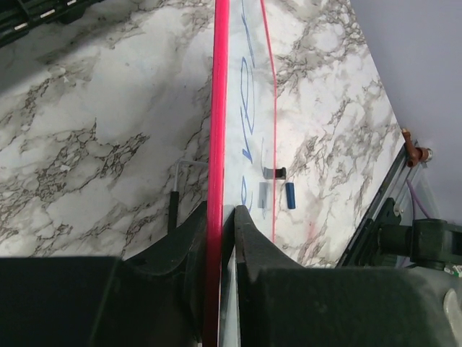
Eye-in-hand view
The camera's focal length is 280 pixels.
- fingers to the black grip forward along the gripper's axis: 11.7 centimeters
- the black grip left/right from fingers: Left: 6.1 centimeters
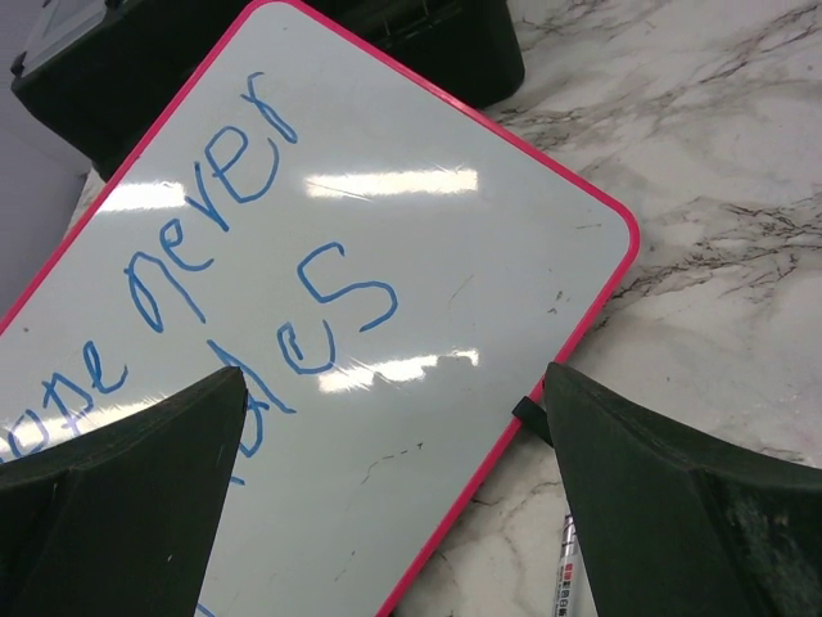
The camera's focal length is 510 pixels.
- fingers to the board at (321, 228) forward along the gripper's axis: 15.9 centimeters
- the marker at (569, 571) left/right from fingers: Right: 9.0 centimeters
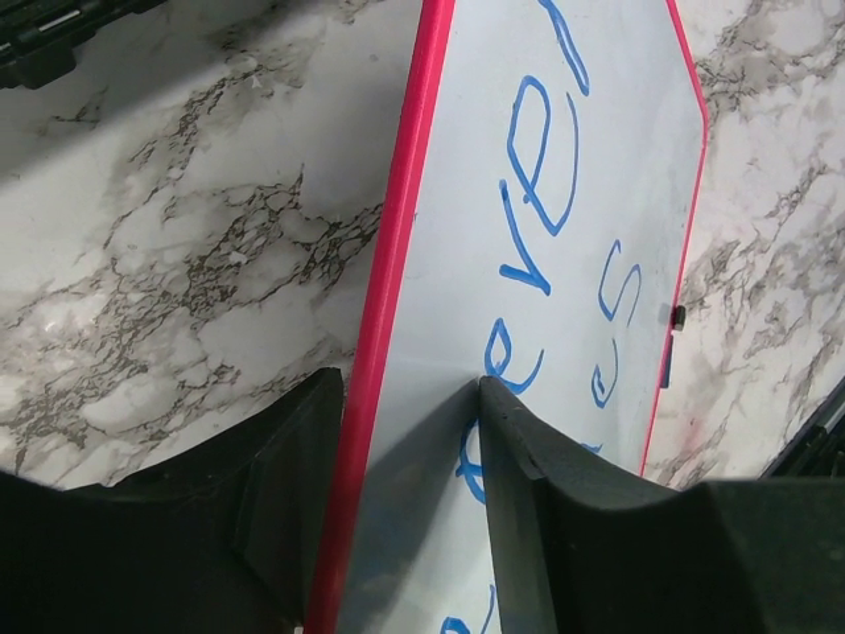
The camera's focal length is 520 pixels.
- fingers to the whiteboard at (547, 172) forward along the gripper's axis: 6.0 centimeters
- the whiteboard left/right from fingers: Right: 4.5 centimeters
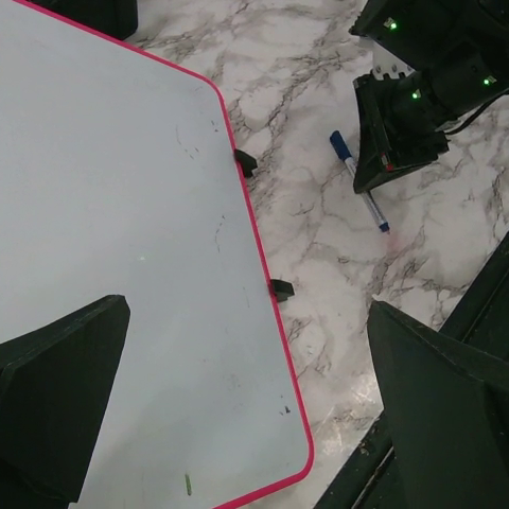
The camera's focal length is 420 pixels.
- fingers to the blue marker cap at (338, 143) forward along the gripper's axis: 35.3 centimeters
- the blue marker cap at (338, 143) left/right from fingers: Right: 10.2 centimeters
